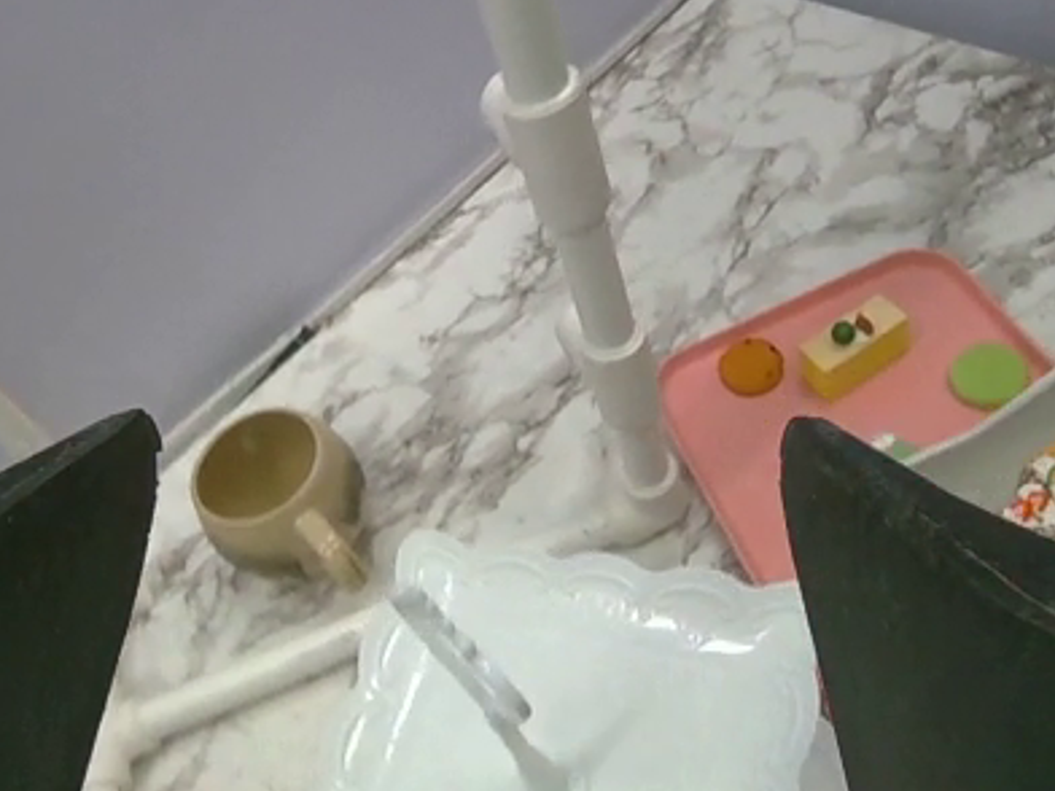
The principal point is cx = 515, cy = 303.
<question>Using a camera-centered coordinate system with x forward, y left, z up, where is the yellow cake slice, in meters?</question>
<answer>(0.638, -0.207, -0.027)</answer>
